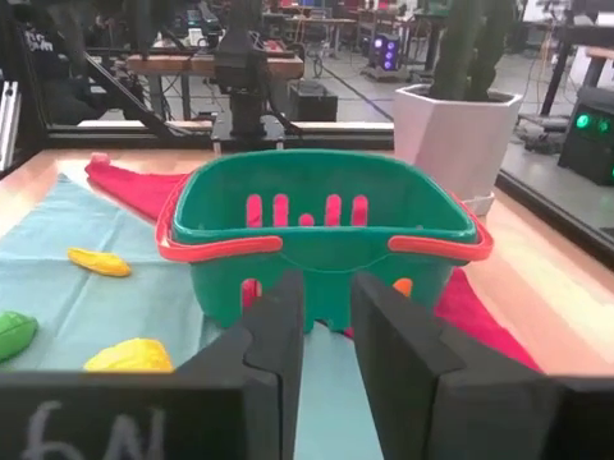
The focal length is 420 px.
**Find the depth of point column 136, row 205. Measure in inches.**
about 19.5 in

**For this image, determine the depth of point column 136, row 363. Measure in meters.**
about 0.233 m

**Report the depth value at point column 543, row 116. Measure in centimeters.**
about 353.8 cm

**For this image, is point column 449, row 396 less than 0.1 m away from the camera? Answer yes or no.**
yes

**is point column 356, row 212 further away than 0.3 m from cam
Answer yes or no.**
yes

